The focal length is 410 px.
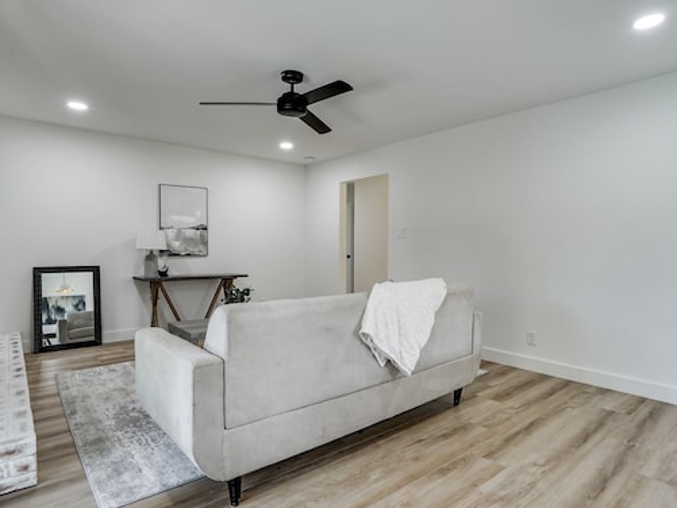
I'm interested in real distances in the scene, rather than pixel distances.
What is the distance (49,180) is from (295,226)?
3035 millimetres

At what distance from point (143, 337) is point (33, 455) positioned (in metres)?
0.67

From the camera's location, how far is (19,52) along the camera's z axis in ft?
9.04

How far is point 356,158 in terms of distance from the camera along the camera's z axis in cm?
549

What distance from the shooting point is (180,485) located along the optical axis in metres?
1.87

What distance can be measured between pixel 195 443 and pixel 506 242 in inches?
126

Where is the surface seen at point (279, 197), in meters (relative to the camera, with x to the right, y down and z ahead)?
(-0.87, -0.83, 6.09)

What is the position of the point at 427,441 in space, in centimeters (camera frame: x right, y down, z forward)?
(50, 106, 228)

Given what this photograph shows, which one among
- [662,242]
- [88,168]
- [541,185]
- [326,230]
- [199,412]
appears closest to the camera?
[199,412]

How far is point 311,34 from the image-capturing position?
96.5 inches

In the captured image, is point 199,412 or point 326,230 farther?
point 326,230

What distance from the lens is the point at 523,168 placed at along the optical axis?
12.1 feet

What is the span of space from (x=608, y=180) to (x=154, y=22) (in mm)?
3329

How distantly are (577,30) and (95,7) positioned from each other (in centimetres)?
267

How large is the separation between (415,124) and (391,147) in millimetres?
812

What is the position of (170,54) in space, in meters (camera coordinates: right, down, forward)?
(-1.09, -1.30, 2.74)

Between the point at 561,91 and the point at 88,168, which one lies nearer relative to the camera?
the point at 561,91

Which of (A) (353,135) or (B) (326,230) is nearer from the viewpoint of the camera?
(A) (353,135)

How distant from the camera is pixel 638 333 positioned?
2.99 meters

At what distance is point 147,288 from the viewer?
4946 millimetres

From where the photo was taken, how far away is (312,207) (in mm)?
6258

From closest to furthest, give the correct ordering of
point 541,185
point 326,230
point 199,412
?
point 199,412, point 541,185, point 326,230

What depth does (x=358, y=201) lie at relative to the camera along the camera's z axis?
6.49 metres
